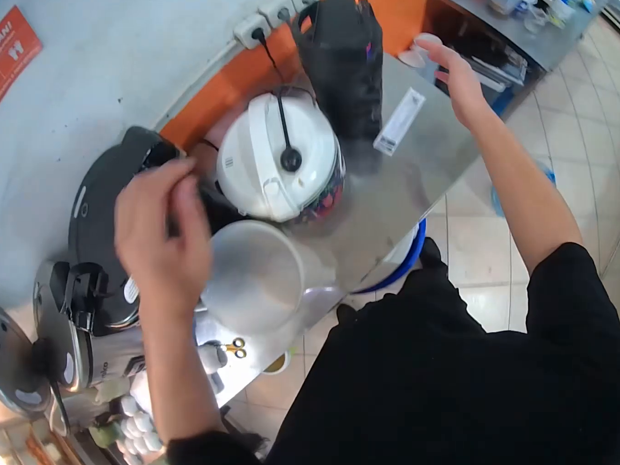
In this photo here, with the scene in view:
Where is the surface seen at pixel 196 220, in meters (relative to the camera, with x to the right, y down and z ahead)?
(-0.095, -0.009, 0.221)

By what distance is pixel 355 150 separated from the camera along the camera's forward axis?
2.821 ft

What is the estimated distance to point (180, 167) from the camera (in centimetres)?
20.7

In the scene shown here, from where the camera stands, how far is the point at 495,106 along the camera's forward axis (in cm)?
112.0

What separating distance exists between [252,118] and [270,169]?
118 millimetres

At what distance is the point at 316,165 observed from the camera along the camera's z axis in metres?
0.513

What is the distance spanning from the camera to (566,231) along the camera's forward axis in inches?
9.89

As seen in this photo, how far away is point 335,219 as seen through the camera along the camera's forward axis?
92.1cm

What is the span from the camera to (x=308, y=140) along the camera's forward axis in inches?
19.83

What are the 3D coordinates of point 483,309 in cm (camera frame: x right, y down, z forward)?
(98.4, 45.5, 135.1)

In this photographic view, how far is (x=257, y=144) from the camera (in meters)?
0.495

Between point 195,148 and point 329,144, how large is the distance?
534 mm

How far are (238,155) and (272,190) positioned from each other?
119 mm

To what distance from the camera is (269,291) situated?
597mm

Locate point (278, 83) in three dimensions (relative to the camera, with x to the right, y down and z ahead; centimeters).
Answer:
(-11.5, -47.3, 81.0)
